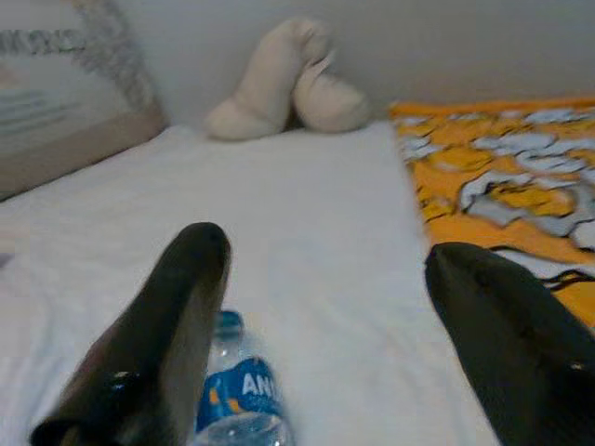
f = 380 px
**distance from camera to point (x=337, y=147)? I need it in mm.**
912 mm

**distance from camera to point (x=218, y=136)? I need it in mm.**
1089 mm

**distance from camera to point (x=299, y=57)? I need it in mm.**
1023 mm

